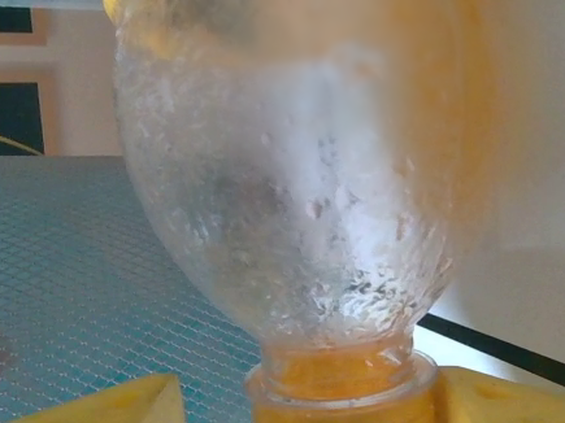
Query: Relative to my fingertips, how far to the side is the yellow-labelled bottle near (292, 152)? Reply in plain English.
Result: Around 0.002 metres to the left.
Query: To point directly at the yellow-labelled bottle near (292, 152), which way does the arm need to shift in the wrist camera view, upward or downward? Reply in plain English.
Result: Nudge it up.
